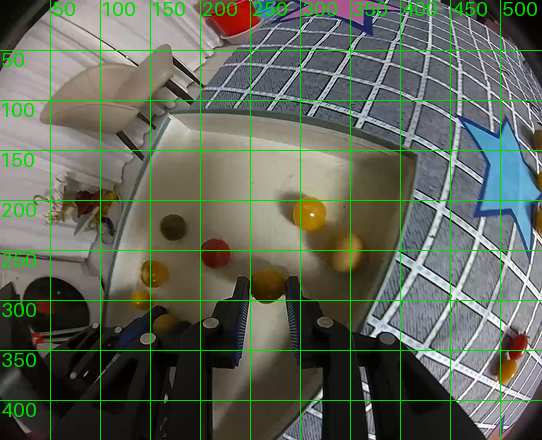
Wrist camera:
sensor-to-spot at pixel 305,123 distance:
115 millimeters.
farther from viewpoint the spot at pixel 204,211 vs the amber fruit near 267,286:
The spot at pixel 204,211.
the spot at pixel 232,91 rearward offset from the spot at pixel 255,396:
59 millimeters.
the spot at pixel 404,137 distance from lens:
117 millimeters.
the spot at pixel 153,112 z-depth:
1137 millimeters.
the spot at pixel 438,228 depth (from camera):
101 millimeters.
